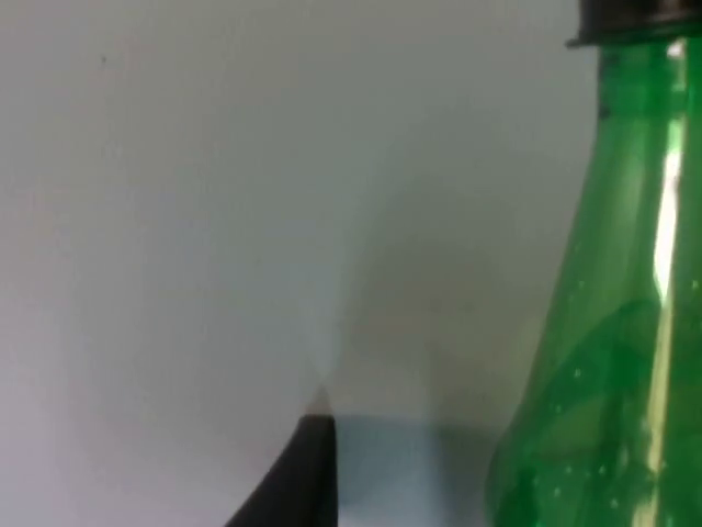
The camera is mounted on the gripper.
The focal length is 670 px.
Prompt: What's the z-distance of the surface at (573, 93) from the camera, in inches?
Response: About 4in from the camera.

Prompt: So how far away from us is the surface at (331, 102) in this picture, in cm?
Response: I'd say 11cm.

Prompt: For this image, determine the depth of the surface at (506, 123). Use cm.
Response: About 11cm.

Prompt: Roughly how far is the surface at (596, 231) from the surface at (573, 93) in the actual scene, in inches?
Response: About 1in.

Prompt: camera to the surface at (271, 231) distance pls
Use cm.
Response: Roughly 11cm from the viewpoint.

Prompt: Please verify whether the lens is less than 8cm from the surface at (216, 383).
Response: No

